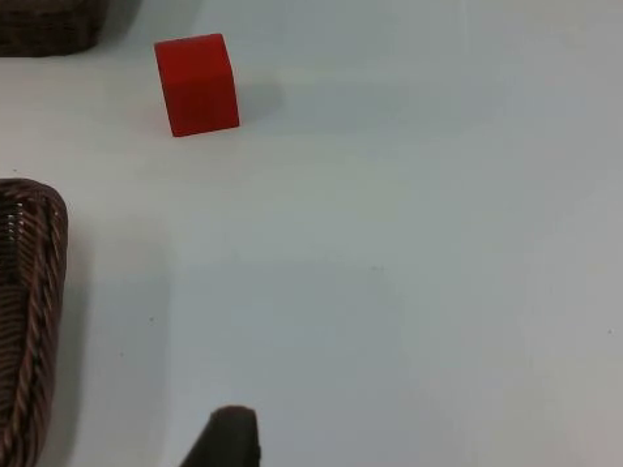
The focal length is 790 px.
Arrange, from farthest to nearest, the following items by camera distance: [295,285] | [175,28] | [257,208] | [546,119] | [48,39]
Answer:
[175,28] → [48,39] → [546,119] → [257,208] → [295,285]

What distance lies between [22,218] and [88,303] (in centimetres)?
6.3

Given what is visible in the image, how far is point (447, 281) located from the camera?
1.564 ft

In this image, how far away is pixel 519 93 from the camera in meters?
0.588

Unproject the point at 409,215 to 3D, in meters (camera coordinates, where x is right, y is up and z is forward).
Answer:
(0.063, 0.011, 0.512)

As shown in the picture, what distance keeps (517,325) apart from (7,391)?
28.3 centimetres

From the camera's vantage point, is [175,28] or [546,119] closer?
[546,119]

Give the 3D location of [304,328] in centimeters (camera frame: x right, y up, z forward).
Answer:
(-0.4, -5.5, 45.7)

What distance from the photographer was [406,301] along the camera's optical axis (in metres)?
0.467

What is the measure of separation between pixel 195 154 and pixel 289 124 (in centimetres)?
7.2

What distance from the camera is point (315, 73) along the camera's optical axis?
24.03 inches

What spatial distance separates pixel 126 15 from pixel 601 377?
18.42 inches

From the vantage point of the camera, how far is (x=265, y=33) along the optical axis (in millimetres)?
646

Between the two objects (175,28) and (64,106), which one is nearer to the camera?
(64,106)

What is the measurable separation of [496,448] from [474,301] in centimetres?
9.1

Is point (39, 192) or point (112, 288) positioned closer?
point (39, 192)

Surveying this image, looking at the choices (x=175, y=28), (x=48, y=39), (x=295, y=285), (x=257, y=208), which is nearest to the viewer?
(x=295, y=285)

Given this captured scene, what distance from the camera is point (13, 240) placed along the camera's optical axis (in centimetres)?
46.0

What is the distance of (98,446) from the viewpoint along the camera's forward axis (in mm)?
412

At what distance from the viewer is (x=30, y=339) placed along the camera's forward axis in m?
0.383

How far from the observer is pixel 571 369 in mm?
435

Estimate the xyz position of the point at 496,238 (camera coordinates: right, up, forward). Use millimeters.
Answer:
(115, -3, 498)

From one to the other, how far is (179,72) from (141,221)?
0.341ft
